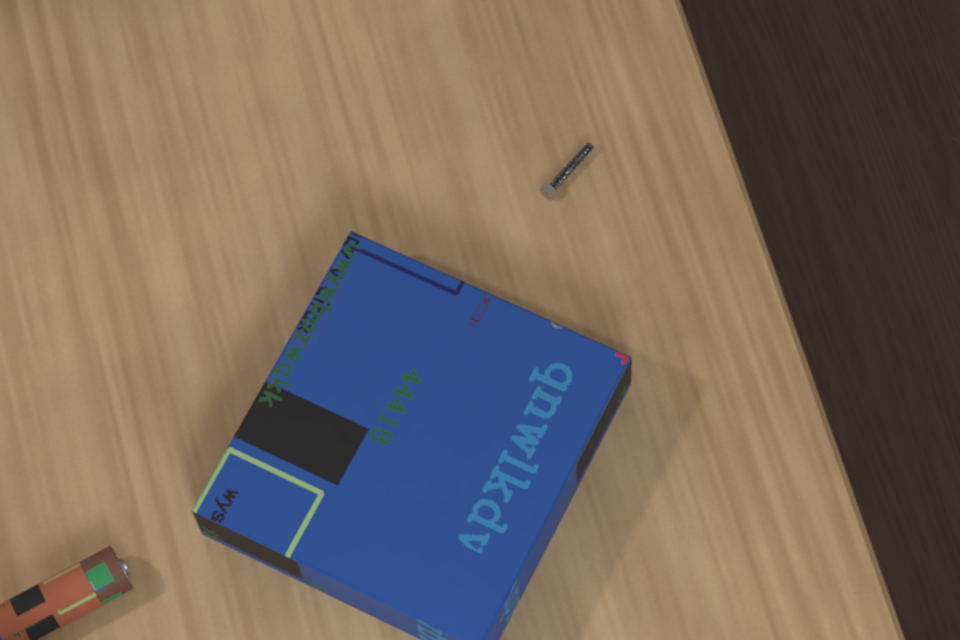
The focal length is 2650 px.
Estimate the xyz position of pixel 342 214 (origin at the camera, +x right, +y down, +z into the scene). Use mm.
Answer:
(-42, -33, 818)

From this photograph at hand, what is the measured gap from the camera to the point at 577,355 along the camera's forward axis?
771mm

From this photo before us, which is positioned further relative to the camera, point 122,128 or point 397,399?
point 122,128

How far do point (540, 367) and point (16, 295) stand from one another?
166mm

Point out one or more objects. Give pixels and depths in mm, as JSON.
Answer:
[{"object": "bolt", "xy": [564, 173], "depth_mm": 816}, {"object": "battery", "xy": [65, 597], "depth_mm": 760}]

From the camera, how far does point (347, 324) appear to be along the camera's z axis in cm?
77.8

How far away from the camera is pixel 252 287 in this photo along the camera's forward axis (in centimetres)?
80.9

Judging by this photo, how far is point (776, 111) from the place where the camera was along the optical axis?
5.159 ft

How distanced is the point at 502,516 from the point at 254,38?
0.188m

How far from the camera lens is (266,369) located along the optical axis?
0.799m

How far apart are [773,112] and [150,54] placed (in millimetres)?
783

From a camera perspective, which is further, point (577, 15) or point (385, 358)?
point (577, 15)

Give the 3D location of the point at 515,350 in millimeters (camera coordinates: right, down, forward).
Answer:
(10, 9, 772)

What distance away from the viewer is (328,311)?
77.9 centimetres

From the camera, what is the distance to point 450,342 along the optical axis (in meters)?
0.774

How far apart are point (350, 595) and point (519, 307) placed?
98 mm

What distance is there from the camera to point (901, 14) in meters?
1.594
